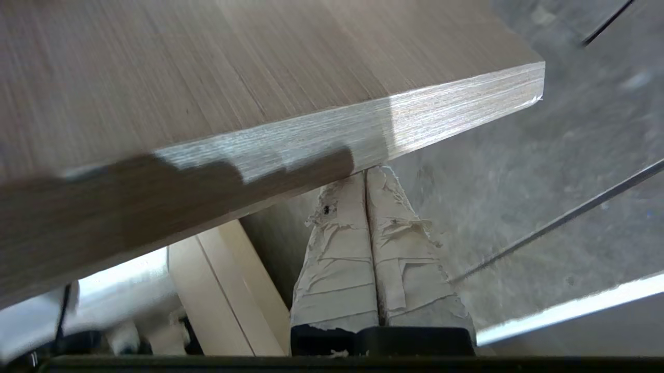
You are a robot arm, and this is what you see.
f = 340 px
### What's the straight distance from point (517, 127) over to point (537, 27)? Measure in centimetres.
7.4

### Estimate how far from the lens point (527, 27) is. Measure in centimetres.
24.7

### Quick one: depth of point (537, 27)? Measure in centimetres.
24.3

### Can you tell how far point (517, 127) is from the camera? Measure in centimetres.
27.2

